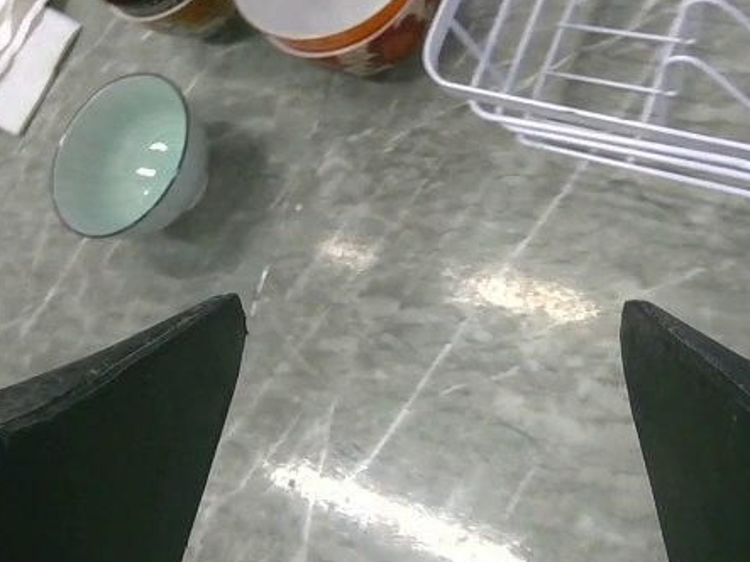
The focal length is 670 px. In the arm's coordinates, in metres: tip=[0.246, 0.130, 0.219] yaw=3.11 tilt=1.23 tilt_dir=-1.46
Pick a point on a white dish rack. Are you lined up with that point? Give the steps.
White dish rack: at (730, 11)
Spot straight below the gripper: (601, 392)
Error right in the image ≈ 0.085 m
Error up in the image ≈ 0.201 m
Image right, in the arm's axes = (cos(yaw), sin(yaw)) = (cos(3.11), sin(3.11)) = (-1.000, 0.032)
Image up, in the arm's axes = (-sin(yaw), cos(yaw)) = (-0.032, -1.000)
Move = error right * image right + error up * image up = 0.085 * (-1.000, 0.032) + 0.201 * (-0.032, -1.000) = (-0.091, -0.198) m
Target = tip + move = (0.246, 0.130) + (-0.091, -0.198) = (0.155, -0.068) m
Distance to move = sqrt((-0.091)^2 + (-0.198)^2) = 0.218 m
Lined up (within 0.02 m)? 0.218 >= 0.02, so no
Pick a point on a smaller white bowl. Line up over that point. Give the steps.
Smaller white bowl: at (131, 158)
Spot straight below the gripper: (601, 392)
Error right in the image ≈ -0.309 m
Error up in the image ≈ 0.164 m
Image right, in the arm's axes = (cos(yaw), sin(yaw)) = (cos(3.11), sin(3.11)) = (-1.000, 0.032)
Image up, in the arm's axes = (-sin(yaw), cos(yaw)) = (-0.032, -1.000)
Move = error right * image right + error up * image up = -0.309 * (-1.000, 0.032) + 0.164 * (-0.032, -1.000) = (0.304, -0.174) m
Target = tip + move = (0.246, 0.130) + (0.304, -0.174) = (0.550, -0.044) m
Distance to move = sqrt(0.304^2 + (-0.174)^2) = 0.350 m
Already lined up (within 0.02 m)? 0.350 >= 0.02, so no
